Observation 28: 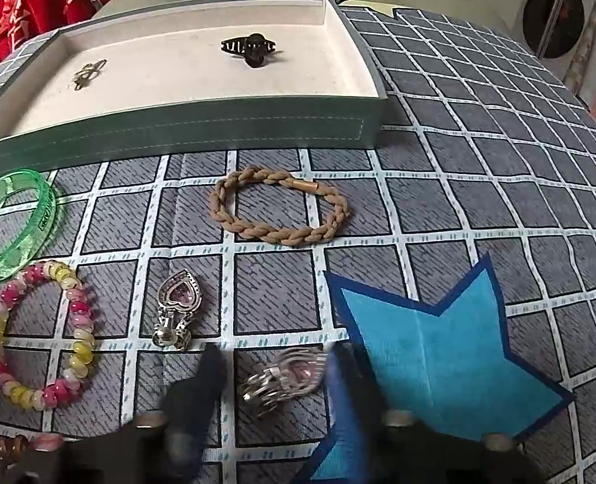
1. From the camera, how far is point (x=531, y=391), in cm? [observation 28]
approx. 12.0 cm
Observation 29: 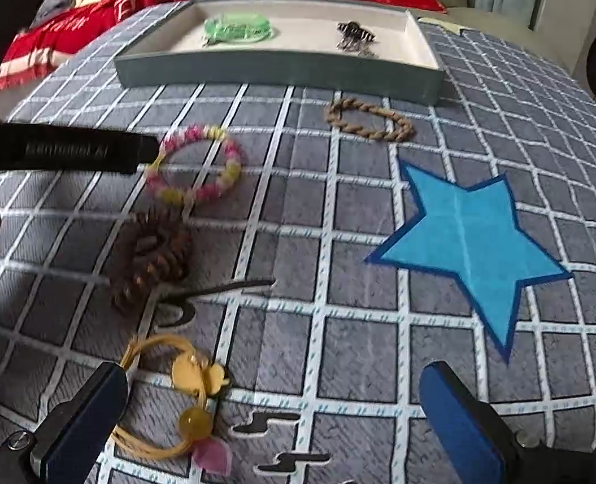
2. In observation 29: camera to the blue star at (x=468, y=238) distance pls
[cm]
approx. 18.3 cm
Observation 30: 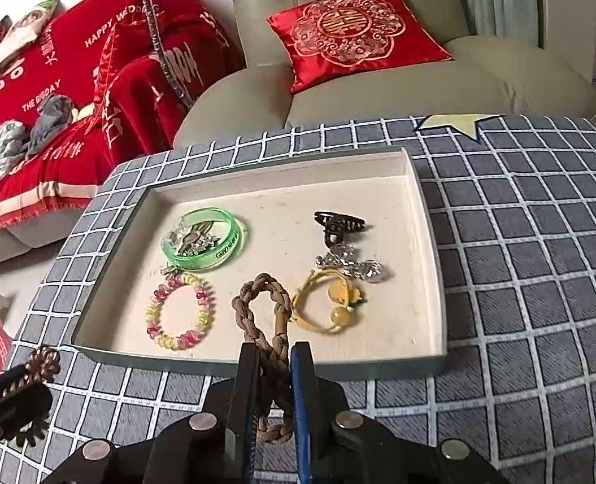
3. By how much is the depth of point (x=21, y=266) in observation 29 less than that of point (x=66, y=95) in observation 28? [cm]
6.4 cm
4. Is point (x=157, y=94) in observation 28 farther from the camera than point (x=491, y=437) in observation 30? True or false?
true
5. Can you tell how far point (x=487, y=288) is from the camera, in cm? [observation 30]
approx. 23.5 cm
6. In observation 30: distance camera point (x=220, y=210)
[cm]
approx. 33.5 cm
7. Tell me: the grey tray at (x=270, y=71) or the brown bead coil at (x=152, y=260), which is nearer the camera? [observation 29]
the brown bead coil
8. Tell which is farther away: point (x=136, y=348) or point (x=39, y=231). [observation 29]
point (x=39, y=231)
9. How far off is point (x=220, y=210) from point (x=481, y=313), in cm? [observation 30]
approx. 25.1 cm
